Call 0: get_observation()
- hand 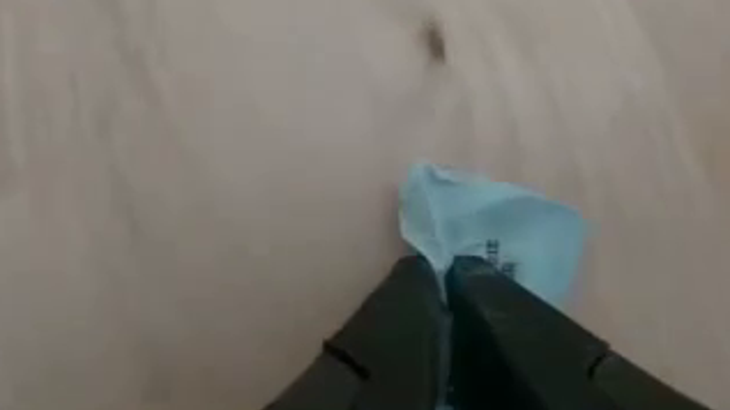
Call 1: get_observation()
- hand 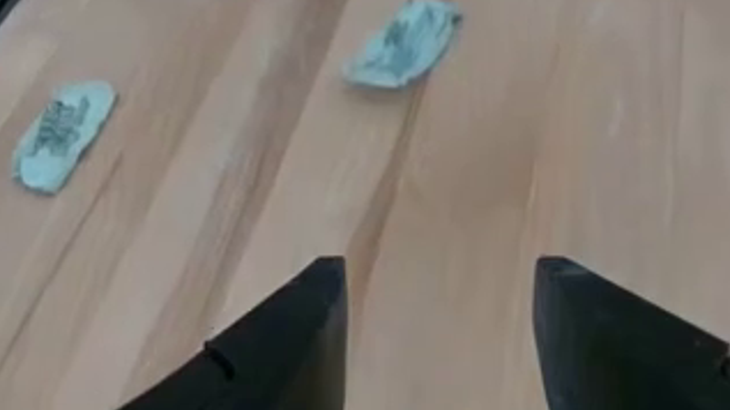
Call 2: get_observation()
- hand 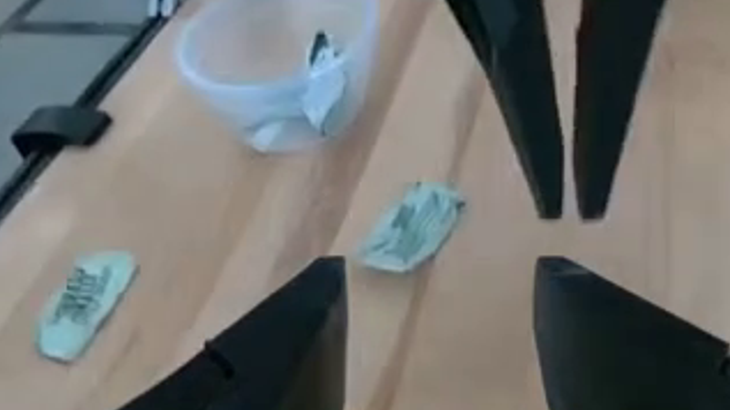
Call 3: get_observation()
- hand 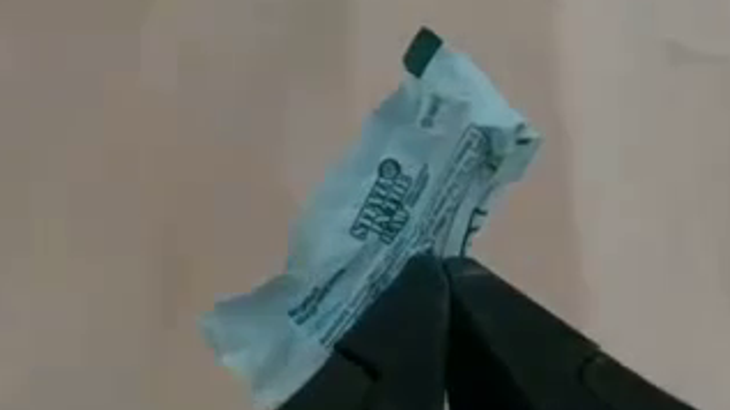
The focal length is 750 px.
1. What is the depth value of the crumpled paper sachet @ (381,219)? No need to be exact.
Approximately 12 centimeters
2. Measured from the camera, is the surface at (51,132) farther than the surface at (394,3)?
No
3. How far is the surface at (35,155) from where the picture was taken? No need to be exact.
Approximately 19 centimeters
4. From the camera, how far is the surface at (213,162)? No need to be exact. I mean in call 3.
Approximately 21 centimeters
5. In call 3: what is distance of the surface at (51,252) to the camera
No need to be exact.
Approximately 18 centimeters
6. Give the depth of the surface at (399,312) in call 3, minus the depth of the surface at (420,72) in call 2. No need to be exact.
-32 centimeters
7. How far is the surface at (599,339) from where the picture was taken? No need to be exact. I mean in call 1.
Approximately 8 centimeters
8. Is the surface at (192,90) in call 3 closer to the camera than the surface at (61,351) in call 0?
No
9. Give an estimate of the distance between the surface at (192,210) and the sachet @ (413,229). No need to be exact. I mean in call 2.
Approximately 11 centimeters
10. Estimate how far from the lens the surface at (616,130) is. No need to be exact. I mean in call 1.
Approximately 26 centimeters
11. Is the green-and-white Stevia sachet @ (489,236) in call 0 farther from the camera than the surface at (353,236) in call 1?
No
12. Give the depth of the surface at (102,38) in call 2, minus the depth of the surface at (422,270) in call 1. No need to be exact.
200 centimeters
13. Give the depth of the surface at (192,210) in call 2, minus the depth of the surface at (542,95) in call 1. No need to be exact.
9 centimeters
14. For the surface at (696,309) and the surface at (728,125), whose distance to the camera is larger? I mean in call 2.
The surface at (728,125)
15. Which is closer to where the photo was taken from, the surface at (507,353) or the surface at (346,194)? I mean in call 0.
The surface at (507,353)
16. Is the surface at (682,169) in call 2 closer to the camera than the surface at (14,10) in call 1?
Yes
